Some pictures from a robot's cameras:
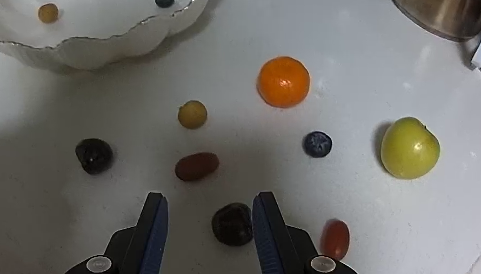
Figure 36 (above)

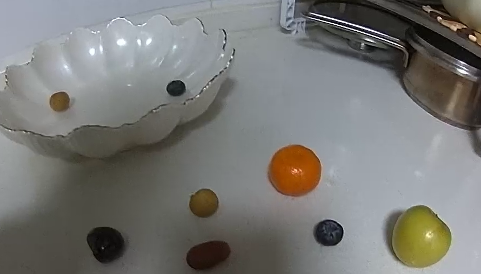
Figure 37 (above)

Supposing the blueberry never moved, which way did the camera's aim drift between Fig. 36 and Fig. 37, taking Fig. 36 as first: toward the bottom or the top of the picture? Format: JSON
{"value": "the top"}
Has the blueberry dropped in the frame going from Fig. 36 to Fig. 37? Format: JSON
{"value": "yes"}
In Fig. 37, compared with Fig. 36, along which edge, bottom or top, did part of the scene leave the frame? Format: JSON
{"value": "bottom"}
